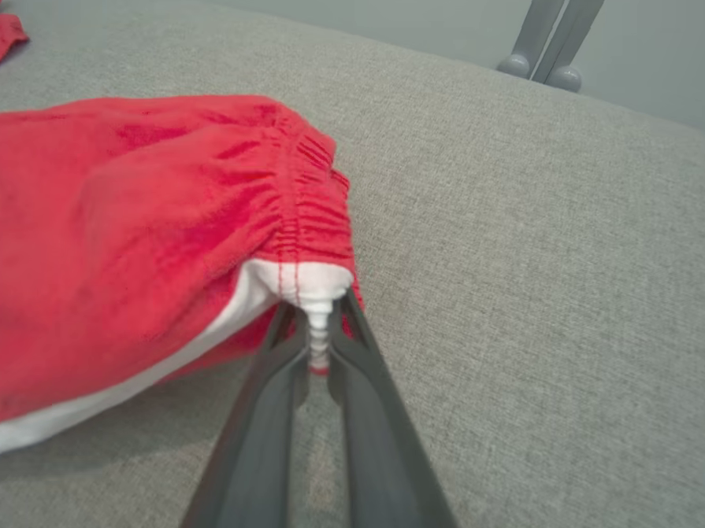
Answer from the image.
<question>What's the camera depth reading for the point at (184, 47) (metres)? Just the number.</question>
<answer>0.271</answer>
<question>Which is closer to the camera if you compare the point at (583, 88) and the point at (144, 408)?</question>
<answer>point at (144, 408)</answer>
<question>Depth to the point at (590, 8), please. (Unit: metres) Just the number.</question>
<answer>0.466</answer>
<question>What is the distance between the camera and the point at (108, 451) (metres)? Just the number.</question>
<answer>0.128</answer>
<question>Depth estimate for the point at (370, 154), please. (Unit: metres) Just the number.</question>
<answer>0.215</answer>
<question>Say the depth of the point at (376, 131). (Unit: metres) Just the number.</question>
<answer>0.228</answer>
<question>If you measured straight from the point at (376, 131) to the point at (583, 88) with a ruler, what would you get (metres)? Just the number.</question>
<answer>0.446</answer>
